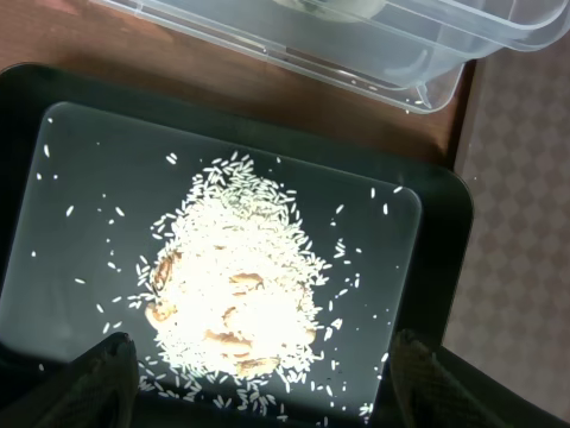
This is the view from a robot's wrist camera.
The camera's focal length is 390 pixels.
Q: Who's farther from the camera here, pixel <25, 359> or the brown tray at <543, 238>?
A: The brown tray at <543, 238> lies farther out.
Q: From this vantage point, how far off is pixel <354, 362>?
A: Approximately 25.5 cm.
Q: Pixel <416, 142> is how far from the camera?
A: Maybe 25.8 cm.
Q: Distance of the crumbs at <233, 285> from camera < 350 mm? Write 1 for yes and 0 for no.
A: 1
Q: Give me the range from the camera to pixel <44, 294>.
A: About 22.7 cm from the camera.
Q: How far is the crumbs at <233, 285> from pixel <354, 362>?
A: I get 9.5 cm.
